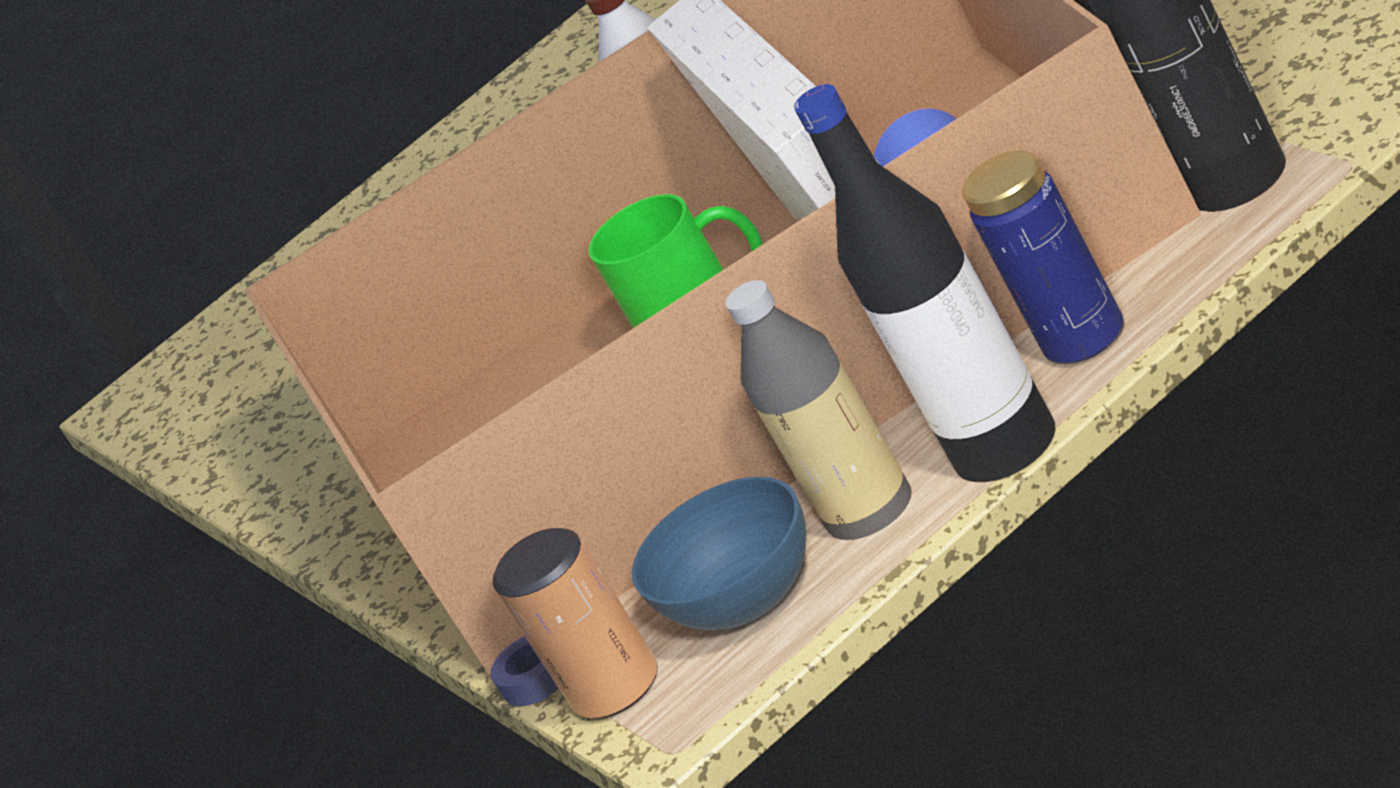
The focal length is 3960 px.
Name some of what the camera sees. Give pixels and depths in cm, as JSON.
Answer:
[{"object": "jar", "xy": [1042, 257], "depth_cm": 268.6}, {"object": "bowl", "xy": [723, 554], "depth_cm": 273.4}]

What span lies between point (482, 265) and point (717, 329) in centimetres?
41.1

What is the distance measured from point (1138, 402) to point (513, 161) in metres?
0.602

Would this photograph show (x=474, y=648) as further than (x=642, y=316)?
No

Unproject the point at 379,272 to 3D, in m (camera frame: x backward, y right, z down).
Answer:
(-3.062, -0.248, -0.094)

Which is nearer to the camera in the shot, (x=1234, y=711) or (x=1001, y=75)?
(x=1001, y=75)

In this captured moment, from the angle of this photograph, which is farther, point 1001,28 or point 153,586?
point 153,586

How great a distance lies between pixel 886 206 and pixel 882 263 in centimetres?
3.7

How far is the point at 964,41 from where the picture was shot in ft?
10.334

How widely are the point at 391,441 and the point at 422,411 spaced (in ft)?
0.118

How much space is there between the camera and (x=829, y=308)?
2.746 m

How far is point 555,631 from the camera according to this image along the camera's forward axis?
262.3 centimetres

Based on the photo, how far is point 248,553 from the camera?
310.4 cm

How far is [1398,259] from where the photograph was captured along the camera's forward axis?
4088 mm

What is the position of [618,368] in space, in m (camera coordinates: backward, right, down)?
(-2.711, -0.056, -0.017)

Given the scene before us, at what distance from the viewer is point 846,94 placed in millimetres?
3134

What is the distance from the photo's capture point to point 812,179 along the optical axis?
274.9 cm

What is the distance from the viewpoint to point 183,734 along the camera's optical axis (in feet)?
14.671
